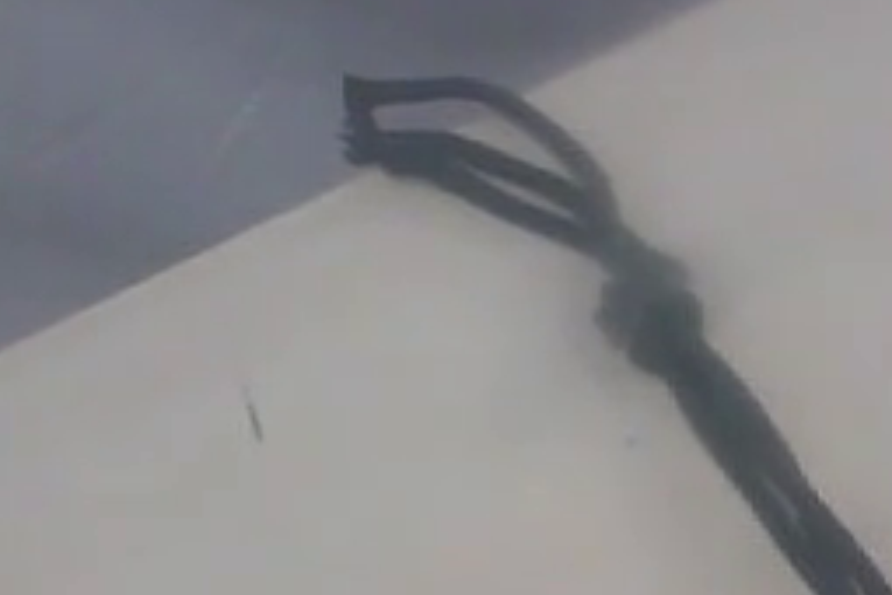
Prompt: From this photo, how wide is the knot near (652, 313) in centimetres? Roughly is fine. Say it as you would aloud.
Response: Three centimetres.

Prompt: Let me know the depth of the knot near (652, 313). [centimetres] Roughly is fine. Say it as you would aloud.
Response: Fifty-two centimetres.

